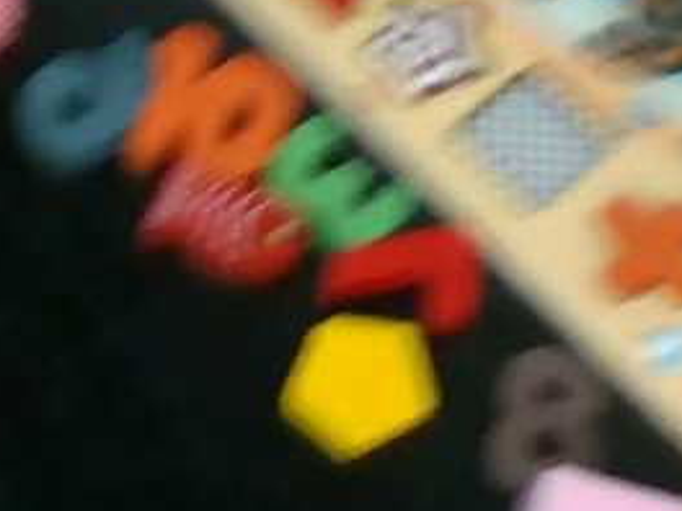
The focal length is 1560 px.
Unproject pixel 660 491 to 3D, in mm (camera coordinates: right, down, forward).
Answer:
(81, 61, 399)

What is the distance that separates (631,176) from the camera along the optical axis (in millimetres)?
434

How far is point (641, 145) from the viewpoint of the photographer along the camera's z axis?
43.7 cm

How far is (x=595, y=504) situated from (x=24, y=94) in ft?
0.612

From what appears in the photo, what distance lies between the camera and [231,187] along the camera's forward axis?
0.414m

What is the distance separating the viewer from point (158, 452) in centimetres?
39.2

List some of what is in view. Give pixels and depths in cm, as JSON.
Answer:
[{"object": "pentagon", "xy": [362, 388], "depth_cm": 39.8}]

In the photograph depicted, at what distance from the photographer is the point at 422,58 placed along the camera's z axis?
1.449ft

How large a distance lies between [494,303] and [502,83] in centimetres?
6.5

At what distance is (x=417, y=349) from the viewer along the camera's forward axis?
408 millimetres

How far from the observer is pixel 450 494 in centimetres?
39.5

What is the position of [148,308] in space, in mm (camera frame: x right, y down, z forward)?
(-50, 14, 407)

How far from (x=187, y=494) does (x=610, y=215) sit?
0.452 feet

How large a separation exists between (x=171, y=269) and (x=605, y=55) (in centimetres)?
13.7

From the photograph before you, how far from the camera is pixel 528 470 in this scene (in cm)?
39.5
